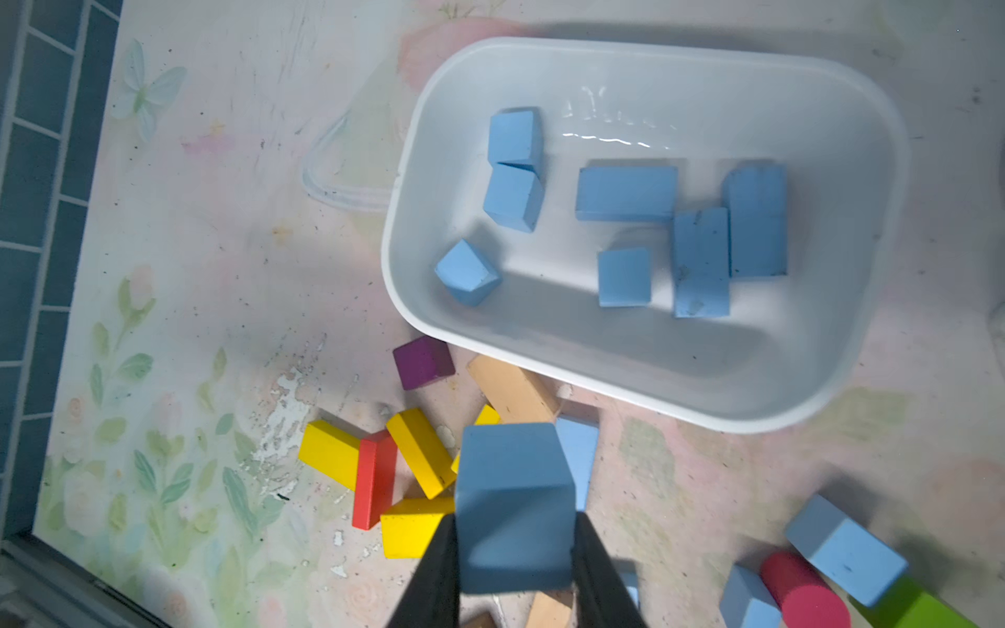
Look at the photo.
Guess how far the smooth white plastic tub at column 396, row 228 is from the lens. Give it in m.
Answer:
Approx. 0.220 metres.
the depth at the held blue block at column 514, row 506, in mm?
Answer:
Approx. 78 millimetres.
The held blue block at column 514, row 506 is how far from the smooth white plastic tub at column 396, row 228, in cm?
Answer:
Approx. 18.3 centimetres.
